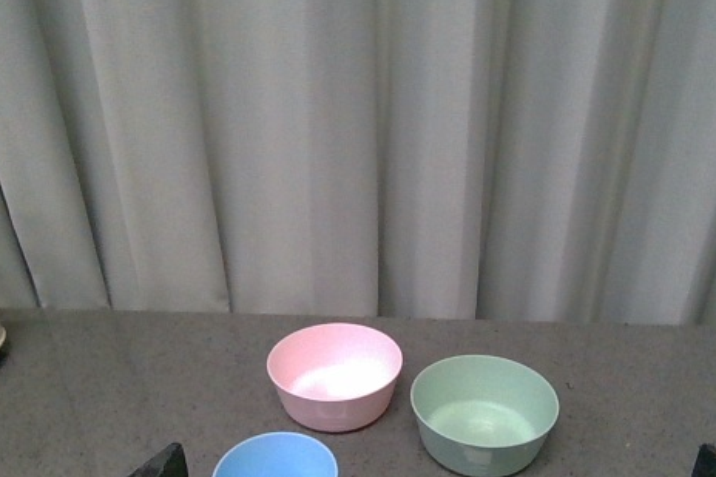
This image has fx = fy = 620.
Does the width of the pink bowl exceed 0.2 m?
Nope
